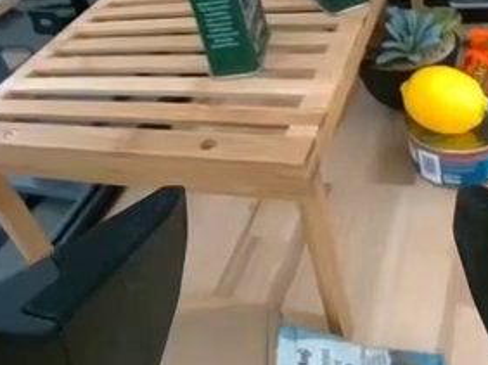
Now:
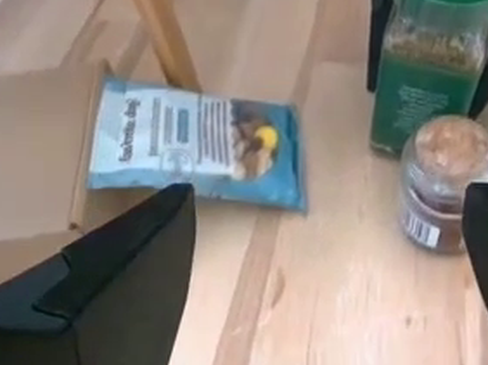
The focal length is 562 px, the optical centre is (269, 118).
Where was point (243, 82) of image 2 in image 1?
[390, 324]
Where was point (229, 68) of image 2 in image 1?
[377, 307]
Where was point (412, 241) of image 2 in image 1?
out of view
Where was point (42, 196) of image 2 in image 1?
out of view
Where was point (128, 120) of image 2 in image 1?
out of view
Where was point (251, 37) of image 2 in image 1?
[394, 268]
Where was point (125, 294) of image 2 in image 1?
on the gripper
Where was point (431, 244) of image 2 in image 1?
out of view
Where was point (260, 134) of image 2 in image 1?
out of view
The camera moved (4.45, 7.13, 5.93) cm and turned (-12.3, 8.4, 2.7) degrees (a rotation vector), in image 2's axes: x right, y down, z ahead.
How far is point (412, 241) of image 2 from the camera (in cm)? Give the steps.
Match in image 1: out of view, so can't triangulate
Estimated depth: about 26.4 cm
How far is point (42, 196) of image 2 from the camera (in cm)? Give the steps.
Match in image 1: out of view, so can't triangulate
Estimated depth: about 24.7 cm
